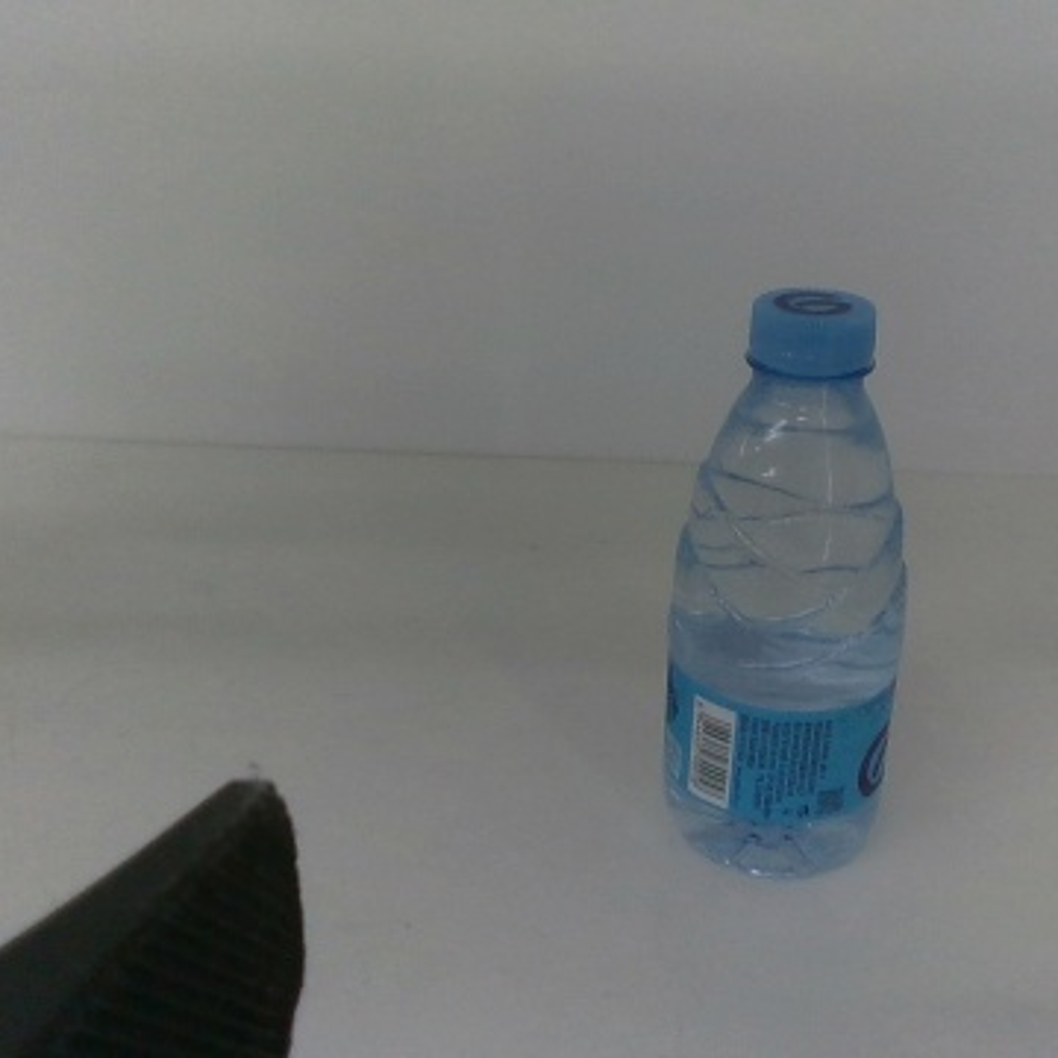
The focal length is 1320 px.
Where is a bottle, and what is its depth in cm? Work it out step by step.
Pixel: (789, 559)
Edges: (775, 875), (803, 291)
Span in pixels = √((803 - 775)² + (875 - 291)²) = 585 px
Physical span ≈ 16.3 cm
Depth = focal length × physical span / span in pixels = 1320 × 16.3 / 585 = 36.8 cm
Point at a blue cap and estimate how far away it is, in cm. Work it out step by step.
Pixel: (815, 324)
Edges: (750, 327), (873, 340)
Span in pixels = √((873 - 750)² + (340 - 327)²) = 124 px
Physical span ≈ 3.1 cm
Depth = focal length × physical span / span in pixels = 1320 × 3.1 / 124 = 33.0 cm
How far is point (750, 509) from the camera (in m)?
0.347
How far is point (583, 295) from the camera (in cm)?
60.3
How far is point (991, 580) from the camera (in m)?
0.552
